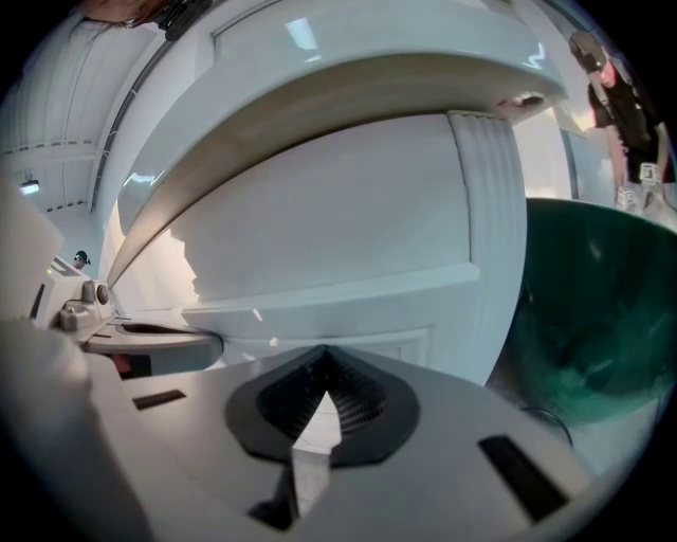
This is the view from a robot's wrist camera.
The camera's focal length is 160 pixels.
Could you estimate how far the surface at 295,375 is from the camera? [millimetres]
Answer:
74mm
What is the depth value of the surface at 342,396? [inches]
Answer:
3.3in
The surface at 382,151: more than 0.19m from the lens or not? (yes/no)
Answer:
No
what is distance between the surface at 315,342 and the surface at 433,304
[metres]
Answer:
0.084m
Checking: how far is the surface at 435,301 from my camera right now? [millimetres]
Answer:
91mm
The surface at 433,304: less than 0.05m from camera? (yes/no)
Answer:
No
